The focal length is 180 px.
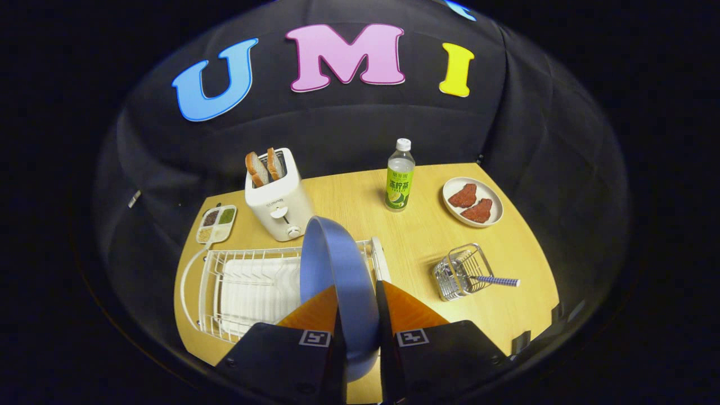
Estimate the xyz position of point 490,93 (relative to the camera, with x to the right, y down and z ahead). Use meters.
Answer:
(0.543, -0.582, 0.491)

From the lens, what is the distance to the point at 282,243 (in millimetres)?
404

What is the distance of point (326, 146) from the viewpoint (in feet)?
1.866

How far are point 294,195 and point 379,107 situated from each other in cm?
42.1

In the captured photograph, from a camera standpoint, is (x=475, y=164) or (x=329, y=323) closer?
(x=329, y=323)

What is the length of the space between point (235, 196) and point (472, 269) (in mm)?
736

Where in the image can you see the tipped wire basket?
(459, 270)

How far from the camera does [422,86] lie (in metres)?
0.456

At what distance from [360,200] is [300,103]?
378 mm

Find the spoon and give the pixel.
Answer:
(497, 280)

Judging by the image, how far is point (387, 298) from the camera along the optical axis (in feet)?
0.354

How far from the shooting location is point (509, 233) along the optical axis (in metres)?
0.412

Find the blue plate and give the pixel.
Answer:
[337, 281]

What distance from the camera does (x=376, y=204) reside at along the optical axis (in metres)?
0.500

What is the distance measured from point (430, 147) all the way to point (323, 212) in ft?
1.699

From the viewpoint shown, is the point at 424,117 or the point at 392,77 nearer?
the point at 392,77

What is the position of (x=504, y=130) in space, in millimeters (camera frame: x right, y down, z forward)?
(674, -439, 620)

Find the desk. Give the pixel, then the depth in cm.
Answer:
(416,242), 41.6 cm

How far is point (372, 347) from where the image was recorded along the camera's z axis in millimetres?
74

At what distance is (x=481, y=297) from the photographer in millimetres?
302

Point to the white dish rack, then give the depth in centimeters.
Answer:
(247, 289), 30.9 centimeters

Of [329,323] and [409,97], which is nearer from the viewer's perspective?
[329,323]
